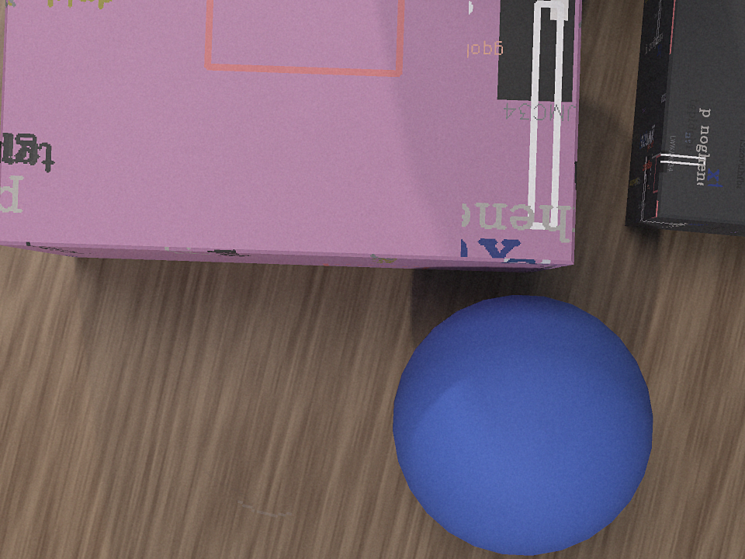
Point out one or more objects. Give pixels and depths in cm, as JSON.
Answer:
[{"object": "ball", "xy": [522, 425], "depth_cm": 29.0}]

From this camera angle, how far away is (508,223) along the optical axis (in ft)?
0.921

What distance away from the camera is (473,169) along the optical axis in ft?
0.921

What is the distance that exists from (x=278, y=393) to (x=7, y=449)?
3.09 inches

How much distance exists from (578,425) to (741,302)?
92 mm

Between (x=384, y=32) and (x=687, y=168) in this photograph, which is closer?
(x=384, y=32)

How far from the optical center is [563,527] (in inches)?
11.76

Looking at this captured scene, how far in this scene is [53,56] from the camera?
0.281 meters

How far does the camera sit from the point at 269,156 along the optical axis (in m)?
0.280

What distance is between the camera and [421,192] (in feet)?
0.921

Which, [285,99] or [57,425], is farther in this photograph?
[57,425]

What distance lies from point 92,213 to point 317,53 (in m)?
0.062

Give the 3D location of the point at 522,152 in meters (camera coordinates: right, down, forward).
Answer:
(0.034, -0.029, 0.281)

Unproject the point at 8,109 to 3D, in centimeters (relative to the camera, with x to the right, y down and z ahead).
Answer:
(-8.2, -3.8, 28.0)

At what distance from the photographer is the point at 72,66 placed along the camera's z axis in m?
0.281

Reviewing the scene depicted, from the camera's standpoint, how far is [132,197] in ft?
0.919

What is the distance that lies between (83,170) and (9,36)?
0.034 metres

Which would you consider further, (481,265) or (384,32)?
(481,265)
